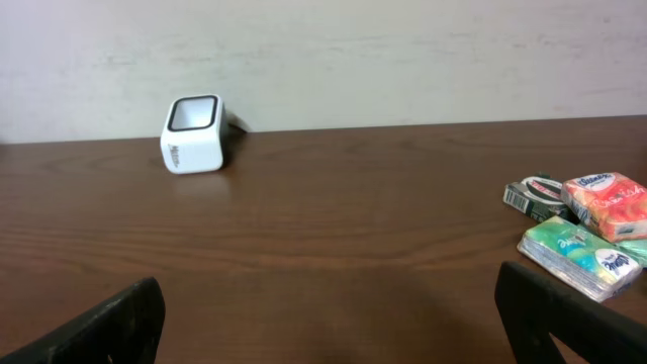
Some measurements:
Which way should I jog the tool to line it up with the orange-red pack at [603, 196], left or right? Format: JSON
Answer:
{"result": "right"}
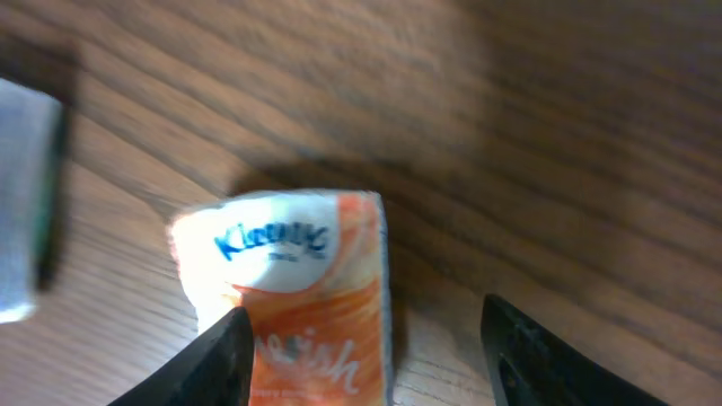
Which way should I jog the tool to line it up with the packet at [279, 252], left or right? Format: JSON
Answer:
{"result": "left"}
